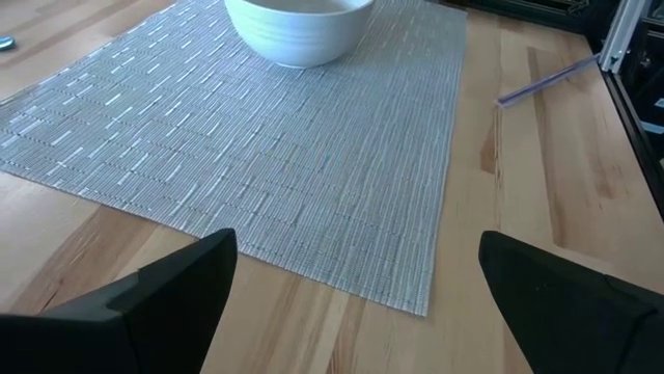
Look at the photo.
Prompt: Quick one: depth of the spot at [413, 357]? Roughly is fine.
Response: 191 millimeters from the camera.

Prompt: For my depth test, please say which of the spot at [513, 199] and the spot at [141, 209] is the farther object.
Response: The farther one is the spot at [513, 199].

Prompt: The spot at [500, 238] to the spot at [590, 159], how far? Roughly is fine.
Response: Close to 309 millimeters.

